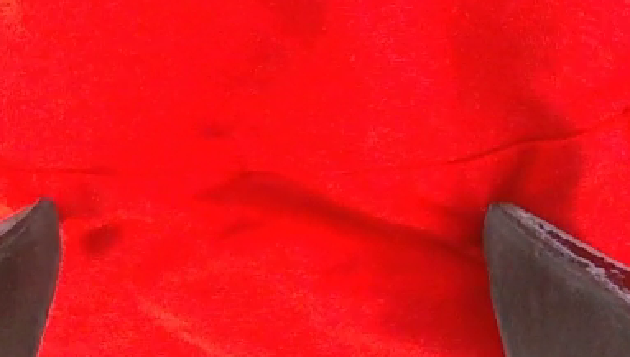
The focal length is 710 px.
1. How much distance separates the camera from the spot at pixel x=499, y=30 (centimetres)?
13.6 cm.
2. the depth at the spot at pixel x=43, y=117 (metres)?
Estimated at 0.148 m.
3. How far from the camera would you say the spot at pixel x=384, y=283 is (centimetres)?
The camera is 15.5 cm from the spot at pixel x=384, y=283.
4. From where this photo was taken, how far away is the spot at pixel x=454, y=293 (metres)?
Estimated at 0.156 m.
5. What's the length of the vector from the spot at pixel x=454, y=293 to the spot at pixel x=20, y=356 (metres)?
Looks like 0.087 m.
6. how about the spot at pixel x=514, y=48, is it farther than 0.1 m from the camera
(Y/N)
Y
